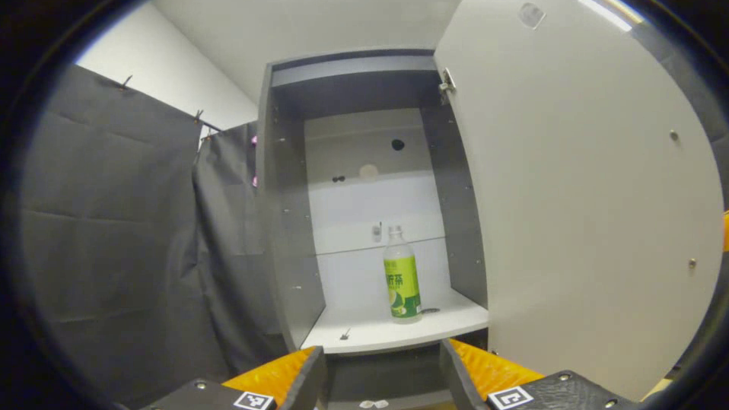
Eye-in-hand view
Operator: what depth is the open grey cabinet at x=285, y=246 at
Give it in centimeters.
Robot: Estimated at 45 cm.
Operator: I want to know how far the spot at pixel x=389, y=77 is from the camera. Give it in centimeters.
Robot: I'd estimate 50 cm.
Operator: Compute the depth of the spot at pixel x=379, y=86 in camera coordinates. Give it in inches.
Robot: 22 in or so.
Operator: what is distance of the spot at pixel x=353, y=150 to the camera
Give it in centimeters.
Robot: That's 74 cm.
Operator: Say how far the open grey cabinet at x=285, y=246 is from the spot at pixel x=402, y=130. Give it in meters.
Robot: Roughly 0.55 m in a straight line.
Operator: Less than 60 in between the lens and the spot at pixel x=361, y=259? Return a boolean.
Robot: true
